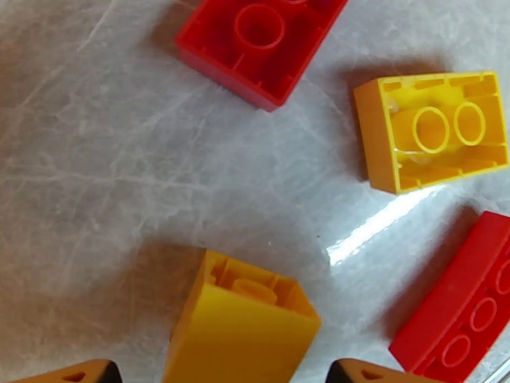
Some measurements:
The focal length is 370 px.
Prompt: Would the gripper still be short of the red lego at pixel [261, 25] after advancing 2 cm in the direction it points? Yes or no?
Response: yes

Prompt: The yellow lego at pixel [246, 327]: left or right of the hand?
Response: right

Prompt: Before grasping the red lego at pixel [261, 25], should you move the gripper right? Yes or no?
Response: yes

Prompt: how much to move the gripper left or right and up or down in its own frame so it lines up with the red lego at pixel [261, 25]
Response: right: 1.9 cm, then up: 8.0 cm

